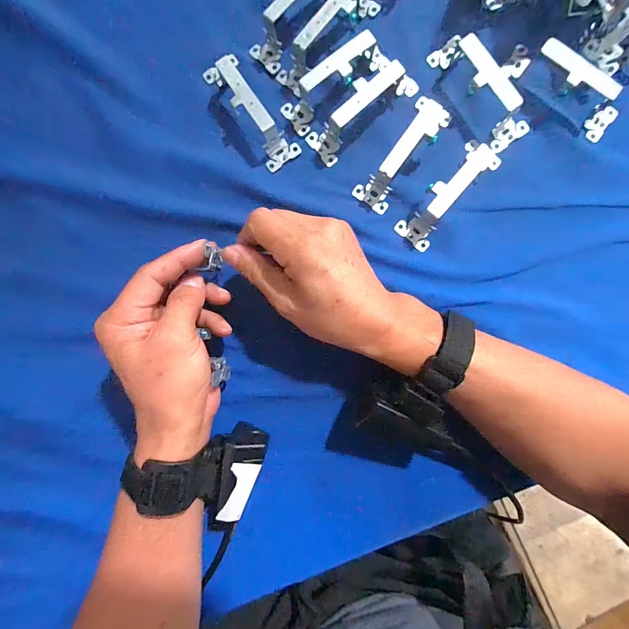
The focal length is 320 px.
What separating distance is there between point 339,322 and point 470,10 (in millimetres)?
302

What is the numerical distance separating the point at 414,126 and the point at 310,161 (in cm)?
9.0

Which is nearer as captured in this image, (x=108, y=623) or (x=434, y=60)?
(x=108, y=623)

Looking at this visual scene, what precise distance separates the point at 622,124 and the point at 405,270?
22.9cm

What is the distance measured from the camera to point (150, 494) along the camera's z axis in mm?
214

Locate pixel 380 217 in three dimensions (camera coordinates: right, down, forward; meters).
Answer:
(0.058, -0.085, 0.286)

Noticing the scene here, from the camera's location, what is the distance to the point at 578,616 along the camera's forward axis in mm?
837

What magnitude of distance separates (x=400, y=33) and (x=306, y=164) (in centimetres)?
14.6

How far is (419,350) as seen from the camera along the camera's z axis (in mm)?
224

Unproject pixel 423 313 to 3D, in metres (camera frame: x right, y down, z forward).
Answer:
(0.081, -0.001, 0.242)

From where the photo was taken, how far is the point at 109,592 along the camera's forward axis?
8.88 inches

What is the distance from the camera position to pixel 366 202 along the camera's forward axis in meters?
0.286

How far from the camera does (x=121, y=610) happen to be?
0.225m

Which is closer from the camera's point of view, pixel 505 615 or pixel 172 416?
pixel 172 416

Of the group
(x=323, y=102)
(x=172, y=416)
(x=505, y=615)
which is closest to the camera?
(x=172, y=416)

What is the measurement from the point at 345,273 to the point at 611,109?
0.956ft

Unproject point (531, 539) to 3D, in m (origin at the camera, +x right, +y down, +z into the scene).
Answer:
(0.602, 0.625, 0.899)

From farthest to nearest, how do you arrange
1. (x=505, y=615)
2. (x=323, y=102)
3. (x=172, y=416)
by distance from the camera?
(x=505, y=615)
(x=323, y=102)
(x=172, y=416)

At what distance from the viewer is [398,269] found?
0.283 metres

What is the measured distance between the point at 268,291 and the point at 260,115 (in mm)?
149

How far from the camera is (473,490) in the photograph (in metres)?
0.277

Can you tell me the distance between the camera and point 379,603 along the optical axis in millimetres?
318

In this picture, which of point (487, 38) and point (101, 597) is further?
point (487, 38)
